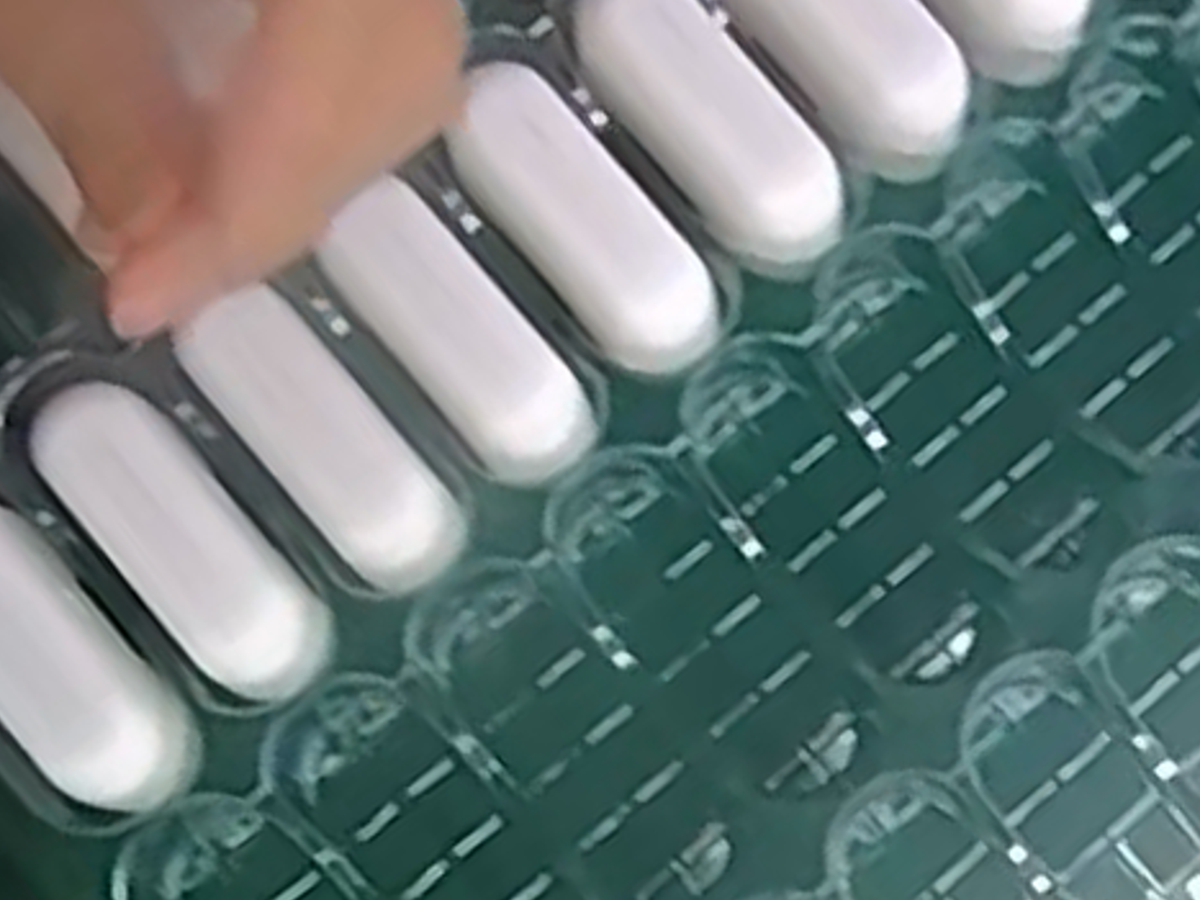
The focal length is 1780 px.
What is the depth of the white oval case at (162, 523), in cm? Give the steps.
Edges: (57, 393), (304, 689)
Physical size: about 6.9 cm
Size in the image = sqrt((304 - 57)^2 + (689 - 393)^2) = 386 px
Depth = focal length * physical size / size in the image = 1780 * 6.9 / 386 = 31.8 cm
